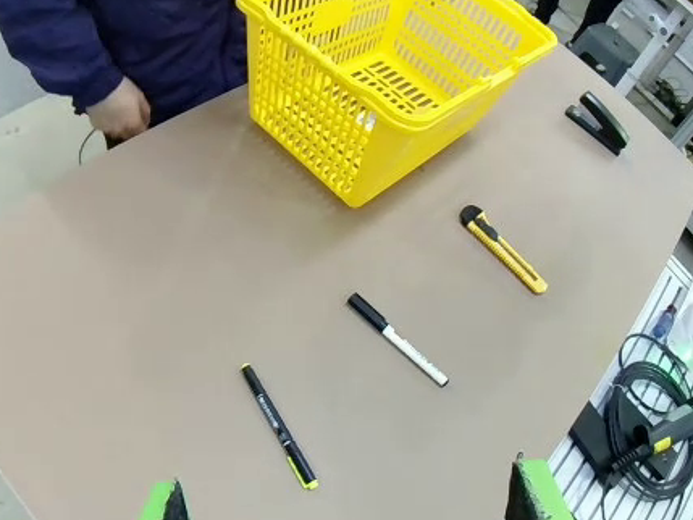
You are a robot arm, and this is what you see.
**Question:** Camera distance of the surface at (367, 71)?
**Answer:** About 84.1 centimeters

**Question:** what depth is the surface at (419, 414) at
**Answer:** About 57.8 centimeters

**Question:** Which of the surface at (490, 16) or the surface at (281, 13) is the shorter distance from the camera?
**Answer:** The surface at (281, 13)

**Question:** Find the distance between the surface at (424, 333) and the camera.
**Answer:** About 63.1 centimeters

